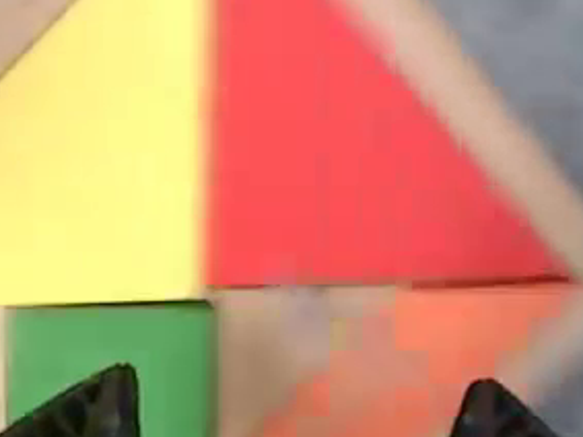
i need the depth for the spot at (85, 7)
Answer: 15.6 centimeters
At what distance from the camera does the spot at (322, 431) appear?
Answer: 17.6 centimeters
Which is closer to where the photo was taken from, the spot at (581, 52) or the spot at (110, 13)?
Answer: the spot at (110, 13)
Could you work out the distance between the spot at (581, 52) and the spot at (481, 200)?
Answer: 3.5 centimeters
